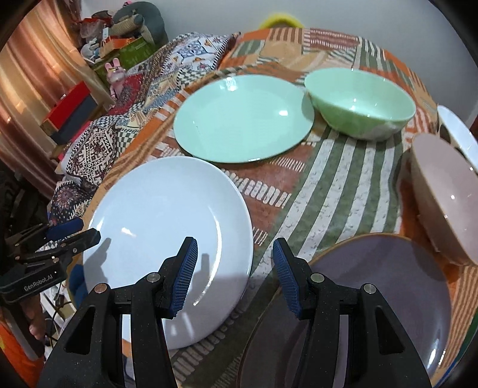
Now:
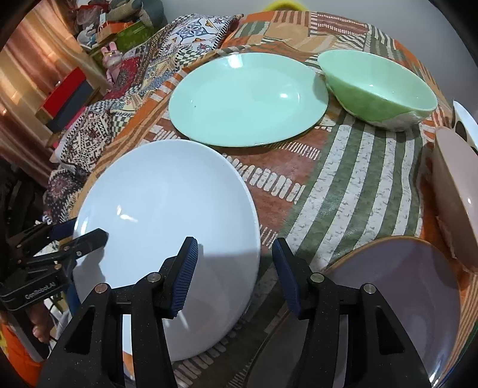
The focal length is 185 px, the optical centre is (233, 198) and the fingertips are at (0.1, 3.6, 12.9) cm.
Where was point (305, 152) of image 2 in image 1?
[292, 165]
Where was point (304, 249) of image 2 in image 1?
[291, 245]
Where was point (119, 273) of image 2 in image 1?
[119, 274]
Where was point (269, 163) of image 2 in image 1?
[261, 176]
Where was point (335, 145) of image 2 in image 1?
[318, 158]
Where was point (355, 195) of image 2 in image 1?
[335, 199]
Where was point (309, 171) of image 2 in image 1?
[295, 182]
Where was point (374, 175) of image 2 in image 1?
[353, 181]
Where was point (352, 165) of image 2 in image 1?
[333, 174]
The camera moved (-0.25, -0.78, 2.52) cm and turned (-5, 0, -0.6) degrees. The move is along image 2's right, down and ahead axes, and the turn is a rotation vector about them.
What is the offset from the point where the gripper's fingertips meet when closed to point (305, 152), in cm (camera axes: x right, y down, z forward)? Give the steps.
In image 1: (292, 165)
Lens distortion: too large to triangulate
Depth ≈ 14.0 cm
Right of the camera ≈ 5.9 cm
Down from the camera ≈ -3.8 cm
Offset = (right, down, depth) - fingertips = (5.9, -3.8, 14.0) - (0.1, 3.6, 12.9) = (5.8, -7.4, 1.1) cm
Between the fingers? no
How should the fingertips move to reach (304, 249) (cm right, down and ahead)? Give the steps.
In image 1: (291, 245)
Lens distortion: small
Corrected for the turn = (291, 245) rotated by (5, 0, 0.6) degrees = (290, 229)
Disparity in y = 229 - 249 = -20 px
Pixels from centre = 229 - 198 = 31 px
Depth = (focal length × move down - pixels from centre × move ahead) / disparity = (185 × (-0.78) - 31 × 2.52) / (-20) = (-144.3 - 78.12) / (-20) = -222.42 / (-20) = 11.1 cm
Right of the camera ≈ 4.6 cm
Down from the camera ≈ 3.3 cm
Offset = (right, down, depth) - fingertips = (4.6, 3.3, 11.1) - (0.1, 3.6, 12.9) = (4.5, -0.3, -1.8) cm
Between the fingers? maybe
